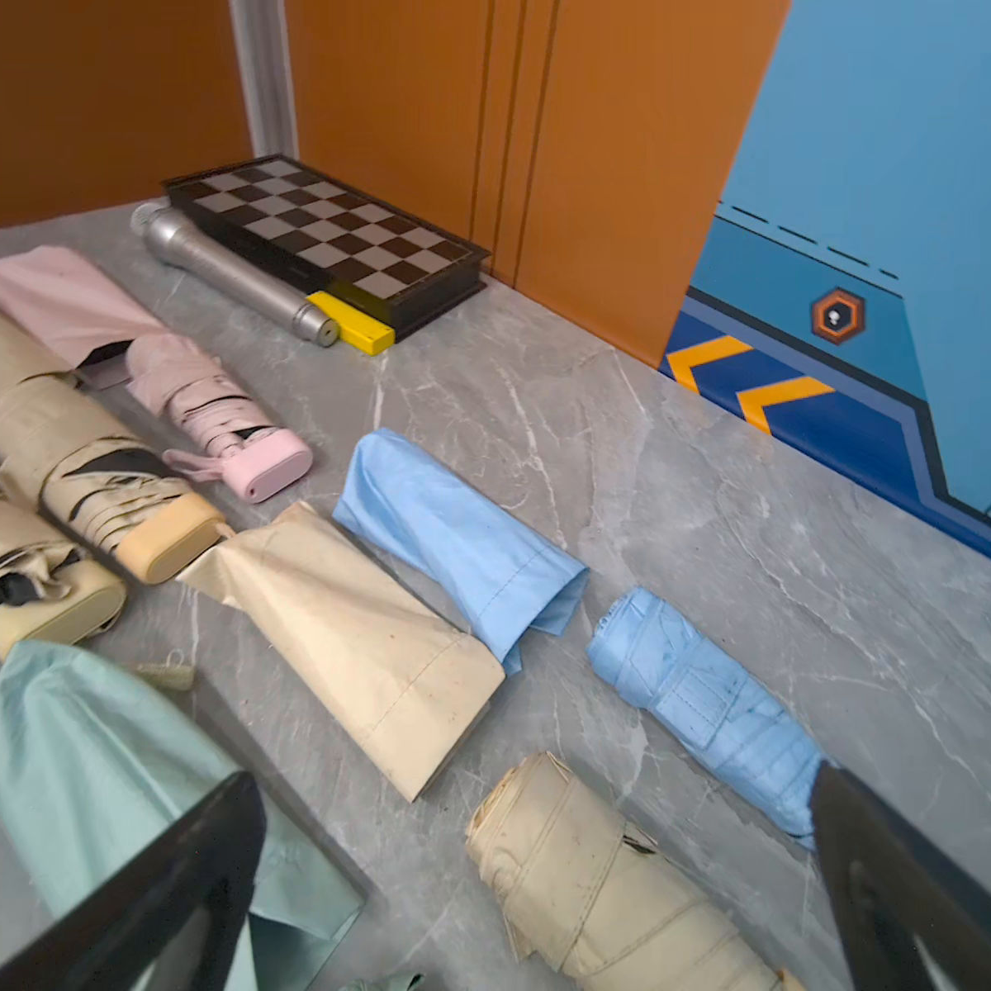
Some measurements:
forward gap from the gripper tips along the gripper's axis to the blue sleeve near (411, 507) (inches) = 9.7
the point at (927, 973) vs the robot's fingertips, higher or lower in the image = lower
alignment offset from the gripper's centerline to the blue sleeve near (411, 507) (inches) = left 3.4, then down 3.1
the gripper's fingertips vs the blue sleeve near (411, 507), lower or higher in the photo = lower
